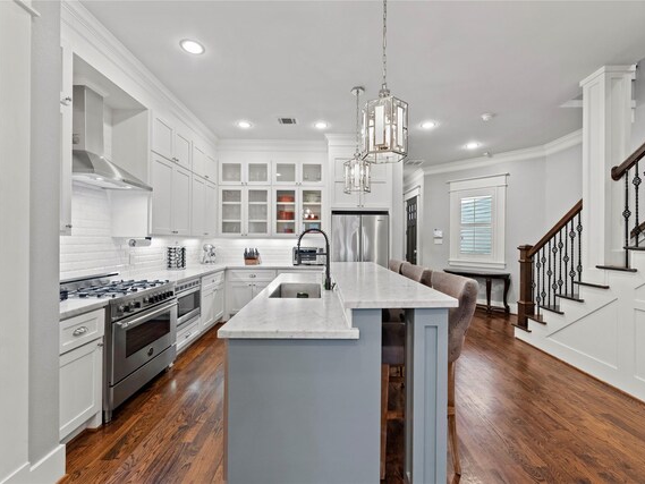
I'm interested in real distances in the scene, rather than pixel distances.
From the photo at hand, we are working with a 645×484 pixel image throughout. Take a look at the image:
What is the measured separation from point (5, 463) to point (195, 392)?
4.69 feet

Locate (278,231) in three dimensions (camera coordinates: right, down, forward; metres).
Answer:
(-0.70, -0.16, 5.16)

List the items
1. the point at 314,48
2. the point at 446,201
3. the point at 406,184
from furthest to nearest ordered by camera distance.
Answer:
the point at 406,184 → the point at 446,201 → the point at 314,48

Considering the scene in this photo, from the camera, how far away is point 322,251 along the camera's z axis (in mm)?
5203

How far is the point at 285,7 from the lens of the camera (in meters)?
2.23

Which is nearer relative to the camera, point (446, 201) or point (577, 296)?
point (577, 296)

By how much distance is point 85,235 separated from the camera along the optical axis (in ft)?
9.15

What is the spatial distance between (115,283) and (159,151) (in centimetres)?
147

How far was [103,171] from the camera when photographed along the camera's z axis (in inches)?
96.9

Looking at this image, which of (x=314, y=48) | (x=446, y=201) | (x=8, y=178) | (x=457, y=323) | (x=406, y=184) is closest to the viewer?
(x=8, y=178)

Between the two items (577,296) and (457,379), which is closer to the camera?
(457,379)

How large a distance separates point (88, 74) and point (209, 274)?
2344 millimetres

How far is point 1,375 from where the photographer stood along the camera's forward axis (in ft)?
4.08

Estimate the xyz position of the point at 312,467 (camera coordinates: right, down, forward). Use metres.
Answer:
(-0.05, 0.99, 1.44)

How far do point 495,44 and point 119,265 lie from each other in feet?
12.7

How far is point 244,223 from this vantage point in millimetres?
5134

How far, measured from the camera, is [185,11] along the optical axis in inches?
89.5

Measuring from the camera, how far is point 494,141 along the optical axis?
16.8 ft

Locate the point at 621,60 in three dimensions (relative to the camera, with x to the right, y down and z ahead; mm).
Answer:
(2632, -1597, 2875)

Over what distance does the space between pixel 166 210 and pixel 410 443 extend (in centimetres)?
320

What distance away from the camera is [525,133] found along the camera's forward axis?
475 cm

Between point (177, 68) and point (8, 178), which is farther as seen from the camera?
point (177, 68)

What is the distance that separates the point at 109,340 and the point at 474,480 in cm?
231
